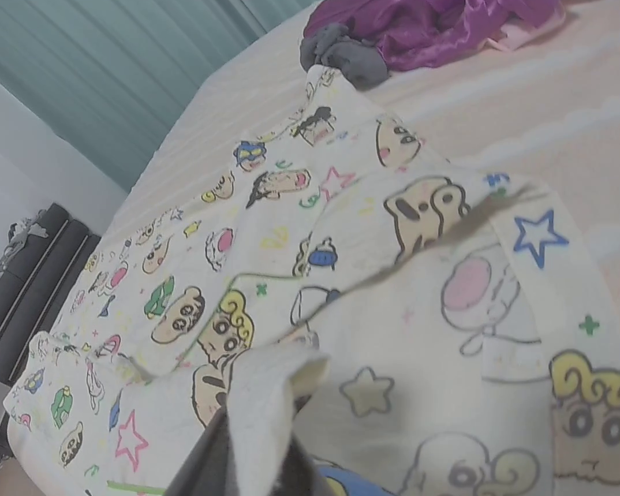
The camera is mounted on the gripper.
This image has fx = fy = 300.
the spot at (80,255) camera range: 1.64 meters.
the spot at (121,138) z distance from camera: 1.74 meters.
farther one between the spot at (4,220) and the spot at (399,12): The spot at (4,220).
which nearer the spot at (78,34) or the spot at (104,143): The spot at (78,34).
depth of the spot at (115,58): 1.32 meters.
